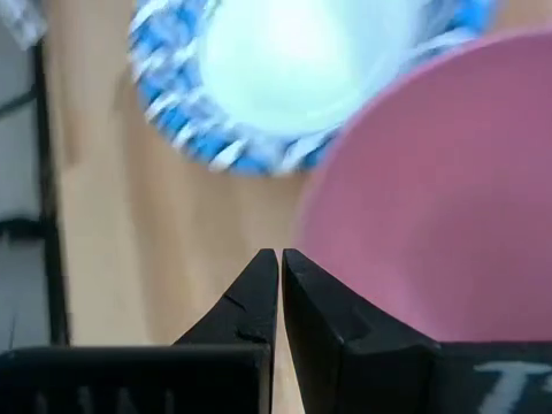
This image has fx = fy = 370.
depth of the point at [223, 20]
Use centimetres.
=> 24.1
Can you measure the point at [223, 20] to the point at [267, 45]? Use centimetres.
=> 3.9
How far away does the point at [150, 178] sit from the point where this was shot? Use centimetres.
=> 24.2
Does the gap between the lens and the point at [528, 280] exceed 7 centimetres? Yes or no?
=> yes
